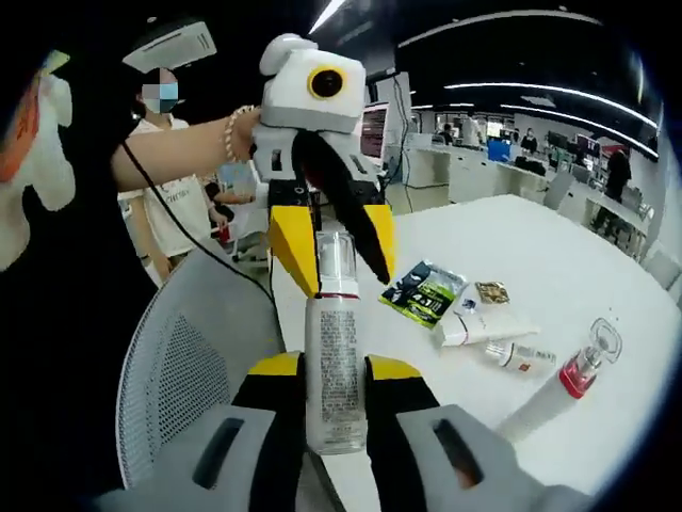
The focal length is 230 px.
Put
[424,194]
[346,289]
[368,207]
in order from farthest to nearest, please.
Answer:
[424,194] > [368,207] > [346,289]

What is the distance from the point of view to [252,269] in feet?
5.957

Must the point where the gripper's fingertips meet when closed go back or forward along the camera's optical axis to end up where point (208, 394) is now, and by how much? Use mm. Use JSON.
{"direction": "forward", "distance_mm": 48}

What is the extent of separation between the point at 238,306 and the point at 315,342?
0.831 ft

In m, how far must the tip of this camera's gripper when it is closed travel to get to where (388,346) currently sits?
0.195

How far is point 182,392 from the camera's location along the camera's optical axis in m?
0.150

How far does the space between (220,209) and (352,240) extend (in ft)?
5.367

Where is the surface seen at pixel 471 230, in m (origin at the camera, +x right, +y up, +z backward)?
(0.392, 0.076, -0.579)

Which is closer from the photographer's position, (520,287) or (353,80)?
(353,80)

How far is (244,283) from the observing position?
0.357 metres

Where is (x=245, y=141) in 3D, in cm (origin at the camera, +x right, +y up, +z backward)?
(-9.3, 11.6, -19.0)

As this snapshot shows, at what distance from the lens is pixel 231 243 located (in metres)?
1.600

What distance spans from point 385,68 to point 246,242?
1579 mm

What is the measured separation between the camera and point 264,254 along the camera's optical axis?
1805 mm

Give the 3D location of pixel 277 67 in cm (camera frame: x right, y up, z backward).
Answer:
(-4.5, 14.1, -11.9)

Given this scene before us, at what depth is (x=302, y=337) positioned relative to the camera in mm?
331

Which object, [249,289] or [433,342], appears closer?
[433,342]

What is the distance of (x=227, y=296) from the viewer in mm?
297

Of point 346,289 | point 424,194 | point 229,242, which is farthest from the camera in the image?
point 424,194

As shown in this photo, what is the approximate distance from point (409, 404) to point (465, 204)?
0.904 metres

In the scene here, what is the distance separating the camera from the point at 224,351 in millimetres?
233

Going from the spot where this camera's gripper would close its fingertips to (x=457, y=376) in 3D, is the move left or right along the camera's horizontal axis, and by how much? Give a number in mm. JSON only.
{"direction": "right", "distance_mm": 143}

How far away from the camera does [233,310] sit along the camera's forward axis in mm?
292

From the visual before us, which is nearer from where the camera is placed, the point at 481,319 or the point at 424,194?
the point at 481,319

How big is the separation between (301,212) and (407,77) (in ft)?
18.476

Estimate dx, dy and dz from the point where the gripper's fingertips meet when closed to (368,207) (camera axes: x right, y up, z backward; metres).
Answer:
(0.007, 0.086, -0.009)

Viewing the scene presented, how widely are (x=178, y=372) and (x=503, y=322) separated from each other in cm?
42.4
